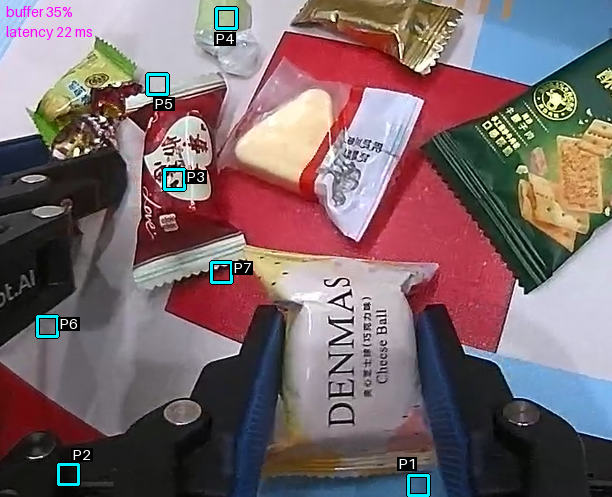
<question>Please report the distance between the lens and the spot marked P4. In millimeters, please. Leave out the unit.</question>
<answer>162</answer>
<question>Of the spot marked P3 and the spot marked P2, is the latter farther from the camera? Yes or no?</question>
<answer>no</answer>
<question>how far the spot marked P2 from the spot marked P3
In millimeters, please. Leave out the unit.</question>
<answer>89</answer>
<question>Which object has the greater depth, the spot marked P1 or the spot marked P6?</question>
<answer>spot marked P6</answer>
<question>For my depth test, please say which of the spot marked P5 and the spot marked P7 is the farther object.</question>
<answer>spot marked P5</answer>
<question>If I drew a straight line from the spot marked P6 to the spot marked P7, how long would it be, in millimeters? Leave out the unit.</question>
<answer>70</answer>
